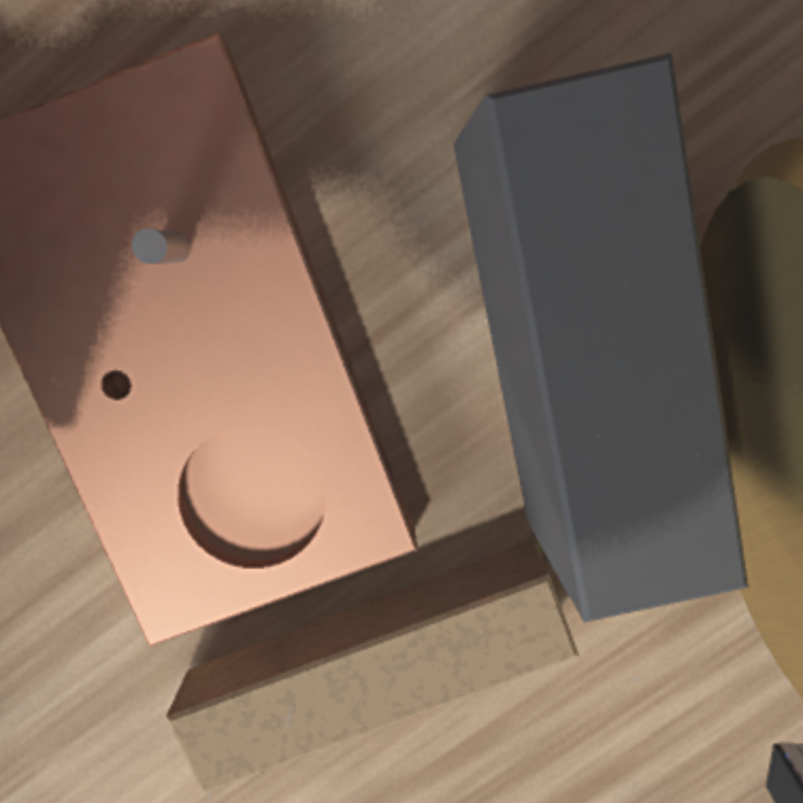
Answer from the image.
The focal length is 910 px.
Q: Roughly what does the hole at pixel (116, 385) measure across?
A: approximately 0.005 metres
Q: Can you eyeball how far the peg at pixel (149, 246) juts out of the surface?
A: approximately 0.017 metres
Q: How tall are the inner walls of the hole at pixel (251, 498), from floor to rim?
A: approximately 0.005 metres
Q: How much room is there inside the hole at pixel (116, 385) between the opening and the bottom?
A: approximately 0.007 metres
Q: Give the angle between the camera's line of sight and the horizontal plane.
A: approximately 81 deg
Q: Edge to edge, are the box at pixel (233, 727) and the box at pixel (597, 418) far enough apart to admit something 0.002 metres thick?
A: yes
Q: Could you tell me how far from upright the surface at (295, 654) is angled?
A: approximately 0 deg
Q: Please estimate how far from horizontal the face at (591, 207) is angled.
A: approximately 0 deg
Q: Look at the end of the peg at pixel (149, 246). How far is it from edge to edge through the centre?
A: approximately 0.005 metres
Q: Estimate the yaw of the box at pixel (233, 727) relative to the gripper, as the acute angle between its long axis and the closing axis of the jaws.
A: approximately 22 deg
